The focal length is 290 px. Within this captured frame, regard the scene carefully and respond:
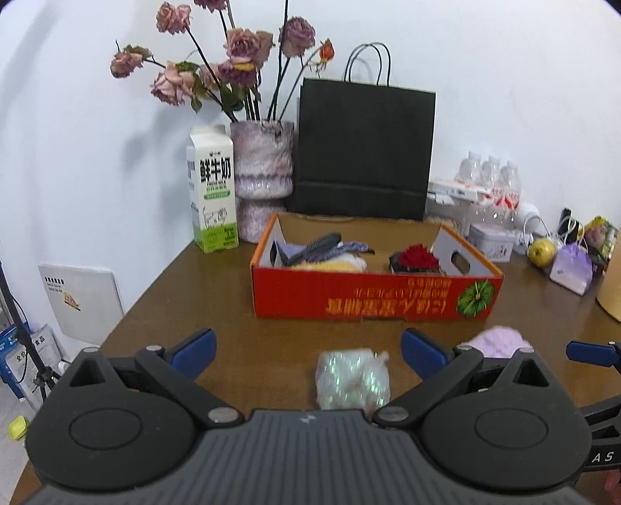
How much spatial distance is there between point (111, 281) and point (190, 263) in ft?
1.58

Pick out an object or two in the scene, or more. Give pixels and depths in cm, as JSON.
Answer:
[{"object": "shiny crumpled packet", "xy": [351, 378], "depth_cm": 19.8}, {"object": "red flower", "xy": [418, 256], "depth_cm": 38.0}, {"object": "black paper bag", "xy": [364, 151], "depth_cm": 49.9}, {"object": "red cardboard box", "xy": [372, 297], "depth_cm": 33.1}, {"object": "brown table", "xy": [186, 295], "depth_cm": 38.4}, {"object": "milk carton", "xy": [212, 190], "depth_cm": 48.2}]

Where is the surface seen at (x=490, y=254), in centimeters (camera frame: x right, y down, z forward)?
(38.9, -0.8, 53.7)

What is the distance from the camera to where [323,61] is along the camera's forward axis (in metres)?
0.34

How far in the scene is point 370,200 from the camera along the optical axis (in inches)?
20.92

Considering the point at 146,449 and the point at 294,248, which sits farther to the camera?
the point at 294,248

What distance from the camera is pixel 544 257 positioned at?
49.5 cm

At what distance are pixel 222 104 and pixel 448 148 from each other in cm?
49.9

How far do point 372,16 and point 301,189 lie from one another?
442 mm

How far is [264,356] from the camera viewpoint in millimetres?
288

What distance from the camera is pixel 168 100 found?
361 millimetres

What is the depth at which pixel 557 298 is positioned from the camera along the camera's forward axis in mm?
401

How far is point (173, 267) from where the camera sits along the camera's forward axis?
463 millimetres

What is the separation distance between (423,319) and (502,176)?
1.635 feet

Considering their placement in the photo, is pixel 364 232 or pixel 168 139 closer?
pixel 364 232

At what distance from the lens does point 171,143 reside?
1.940 ft

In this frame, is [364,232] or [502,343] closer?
[502,343]

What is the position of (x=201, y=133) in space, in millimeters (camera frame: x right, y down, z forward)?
(-191, -221, 457)
